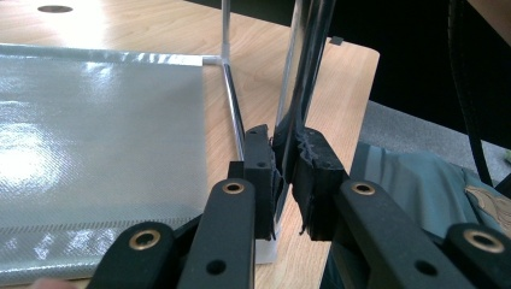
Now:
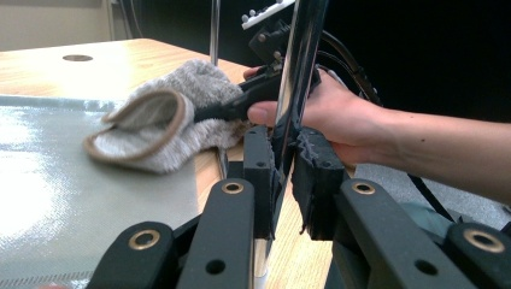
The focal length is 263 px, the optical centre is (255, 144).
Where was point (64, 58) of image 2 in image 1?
[39, 9]
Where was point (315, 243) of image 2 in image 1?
hidden
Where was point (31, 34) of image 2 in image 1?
out of view
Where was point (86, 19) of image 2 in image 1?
out of view
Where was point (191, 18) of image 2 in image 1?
out of view
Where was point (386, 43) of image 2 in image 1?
out of view
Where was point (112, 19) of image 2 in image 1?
out of view
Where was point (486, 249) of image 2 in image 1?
on the gripper
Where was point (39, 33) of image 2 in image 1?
out of view
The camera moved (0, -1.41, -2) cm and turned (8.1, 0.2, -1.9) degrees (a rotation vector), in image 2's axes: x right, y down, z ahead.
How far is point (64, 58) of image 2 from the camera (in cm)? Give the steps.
In image 1: (39, 9)
Lens distortion: small
With the camera's turn undone = (39, 9) rotated by (-8.1, -0.2, 1.9) degrees = (54, 46)
Disparity in y = 46 − 58 = -12 px
Pixels from centre = 46 − 144 = -98 px
Depth = (focal length × move down − pixels from centre × move ahead) / disparity = (263 × (-1.41) − (-98) × (-2)) / (-12) = (-370.83 − 196) / (-12) = -566.83 / (-12) = 47.2 cm
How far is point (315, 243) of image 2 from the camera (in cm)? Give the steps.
In image 1: hidden, so can't triangulate
Estimated depth ≈ 20.3 cm
